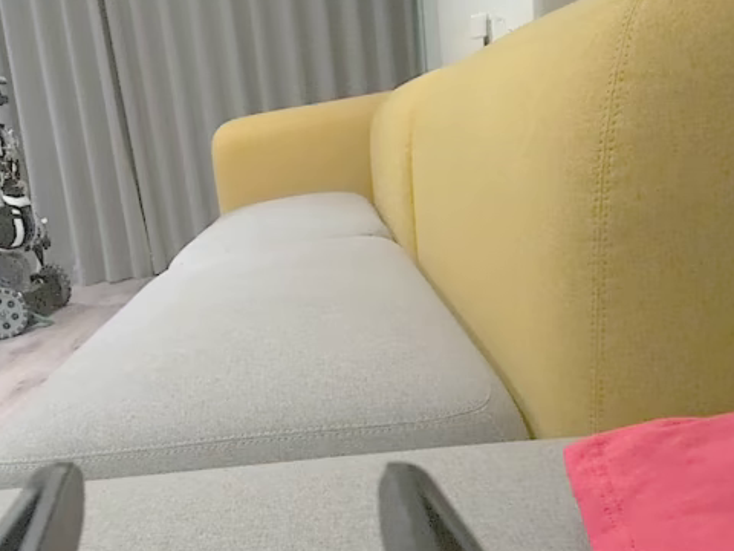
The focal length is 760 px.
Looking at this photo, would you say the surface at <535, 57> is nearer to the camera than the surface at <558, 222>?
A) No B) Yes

A

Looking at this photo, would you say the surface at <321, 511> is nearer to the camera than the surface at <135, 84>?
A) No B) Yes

B

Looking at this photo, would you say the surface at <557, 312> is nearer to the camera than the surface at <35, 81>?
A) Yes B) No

A

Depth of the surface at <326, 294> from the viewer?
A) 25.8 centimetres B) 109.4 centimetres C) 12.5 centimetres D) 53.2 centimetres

B

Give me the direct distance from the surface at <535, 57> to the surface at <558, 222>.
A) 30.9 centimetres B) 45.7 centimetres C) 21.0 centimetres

C

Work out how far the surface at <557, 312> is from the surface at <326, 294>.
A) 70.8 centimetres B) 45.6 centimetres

B

